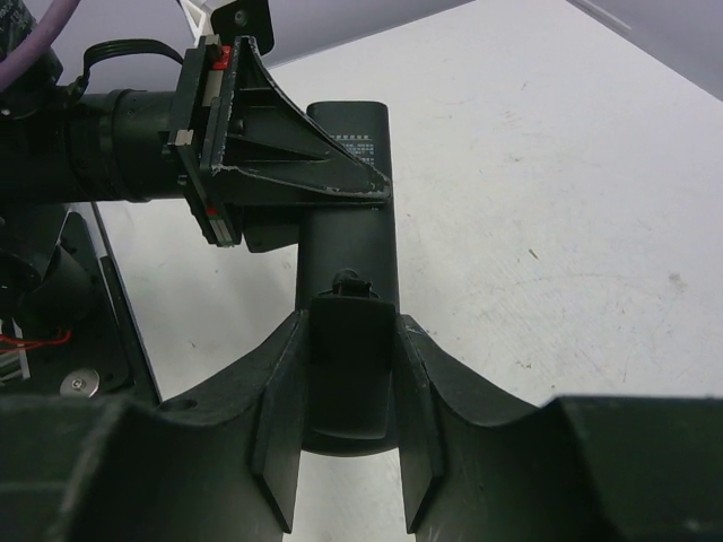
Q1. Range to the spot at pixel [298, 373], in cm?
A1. 13 cm

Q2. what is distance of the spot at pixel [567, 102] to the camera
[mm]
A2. 540 mm

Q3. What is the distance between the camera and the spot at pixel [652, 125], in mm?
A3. 517 mm

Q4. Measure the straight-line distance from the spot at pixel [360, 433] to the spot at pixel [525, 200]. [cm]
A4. 38 cm

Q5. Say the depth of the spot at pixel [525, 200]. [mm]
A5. 455 mm

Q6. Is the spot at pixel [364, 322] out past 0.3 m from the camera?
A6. no

